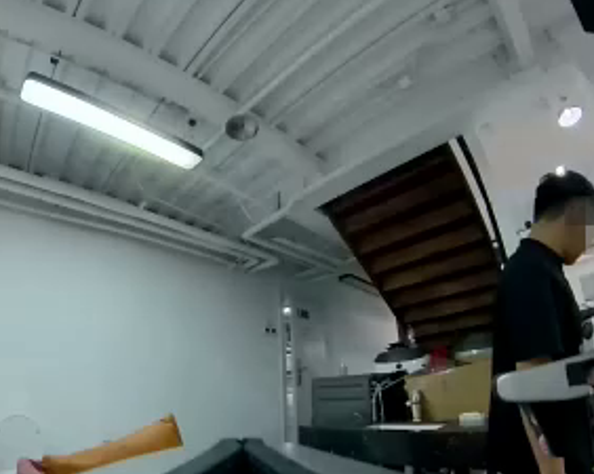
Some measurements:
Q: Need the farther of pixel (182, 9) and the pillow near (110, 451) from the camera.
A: pixel (182, 9)
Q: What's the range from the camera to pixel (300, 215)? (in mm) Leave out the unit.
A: 3110
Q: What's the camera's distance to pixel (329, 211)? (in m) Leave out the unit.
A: 3.138
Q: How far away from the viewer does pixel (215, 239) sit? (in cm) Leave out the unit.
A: 306.0
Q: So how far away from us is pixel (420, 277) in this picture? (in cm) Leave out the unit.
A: 327.2
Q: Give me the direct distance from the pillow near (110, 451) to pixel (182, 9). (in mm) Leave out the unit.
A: 1999
